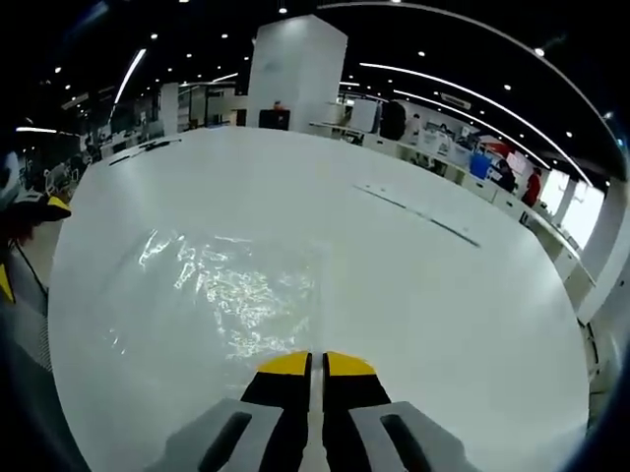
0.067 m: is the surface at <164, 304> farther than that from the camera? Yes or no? Yes.
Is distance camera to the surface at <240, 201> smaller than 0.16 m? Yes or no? No.
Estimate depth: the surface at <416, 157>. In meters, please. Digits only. 3.353
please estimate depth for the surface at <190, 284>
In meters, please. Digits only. 0.173
